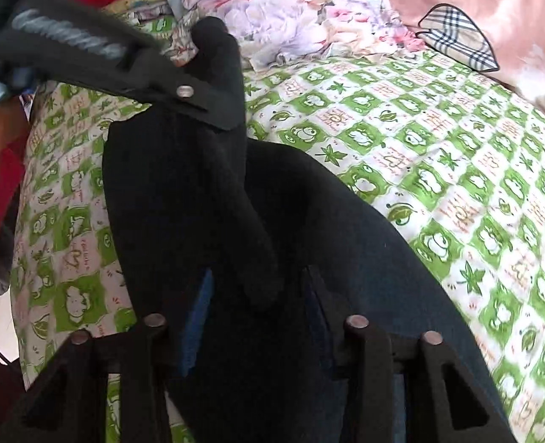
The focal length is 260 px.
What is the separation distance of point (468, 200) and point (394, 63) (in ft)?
0.88

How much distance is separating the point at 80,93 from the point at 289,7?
36.5 cm

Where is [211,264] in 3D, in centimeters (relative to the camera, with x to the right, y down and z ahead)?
(-3.3, 2.4, 14.2)

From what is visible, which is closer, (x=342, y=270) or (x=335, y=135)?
(x=342, y=270)

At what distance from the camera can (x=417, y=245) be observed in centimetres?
16.9

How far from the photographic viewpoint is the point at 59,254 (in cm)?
16.0

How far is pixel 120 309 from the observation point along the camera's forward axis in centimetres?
14.1

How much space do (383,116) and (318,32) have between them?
8.09 inches

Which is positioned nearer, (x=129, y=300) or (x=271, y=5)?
(x=129, y=300)

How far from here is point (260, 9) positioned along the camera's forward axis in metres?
0.30

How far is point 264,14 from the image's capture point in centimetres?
30.5

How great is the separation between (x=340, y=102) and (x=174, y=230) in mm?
228

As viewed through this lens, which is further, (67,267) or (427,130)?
(427,130)

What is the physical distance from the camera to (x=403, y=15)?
33.7cm

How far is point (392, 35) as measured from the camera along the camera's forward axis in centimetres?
34.9

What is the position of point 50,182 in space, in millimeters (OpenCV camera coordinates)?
(-251, -40, 215)

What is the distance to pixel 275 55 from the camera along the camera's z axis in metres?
0.34

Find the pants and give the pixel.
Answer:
[189, 196]
